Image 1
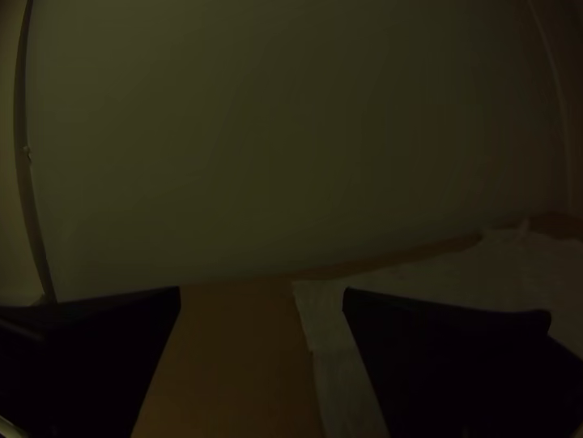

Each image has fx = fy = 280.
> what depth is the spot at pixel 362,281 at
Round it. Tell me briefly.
Approximately 45 centimetres.
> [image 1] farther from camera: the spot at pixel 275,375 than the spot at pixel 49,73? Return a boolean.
false
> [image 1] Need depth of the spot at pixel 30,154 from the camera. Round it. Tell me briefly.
42 centimetres, roughly.
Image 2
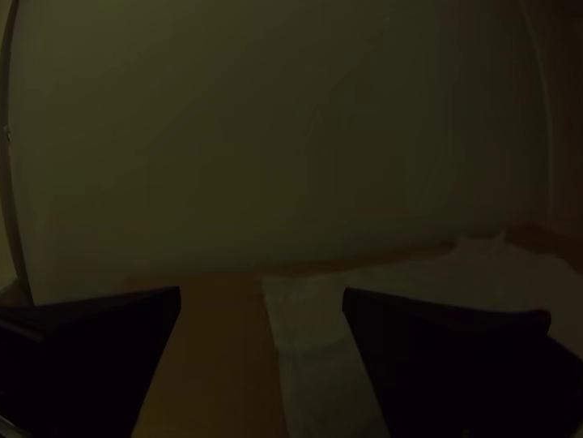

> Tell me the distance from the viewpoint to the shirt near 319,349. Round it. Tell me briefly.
Looks like 29 centimetres.
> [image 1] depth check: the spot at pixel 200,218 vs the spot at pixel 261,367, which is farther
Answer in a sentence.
The spot at pixel 200,218 lies farther out.
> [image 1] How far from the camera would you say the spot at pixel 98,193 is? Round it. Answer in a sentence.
The camera is 48 centimetres from the spot at pixel 98,193.
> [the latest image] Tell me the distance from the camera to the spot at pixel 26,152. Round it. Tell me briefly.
39 centimetres, roughly.
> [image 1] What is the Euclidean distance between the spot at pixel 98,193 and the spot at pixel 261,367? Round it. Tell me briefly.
48 centimetres
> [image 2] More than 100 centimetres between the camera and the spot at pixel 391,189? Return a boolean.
false
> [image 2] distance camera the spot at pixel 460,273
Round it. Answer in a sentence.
It's about 44 centimetres away.
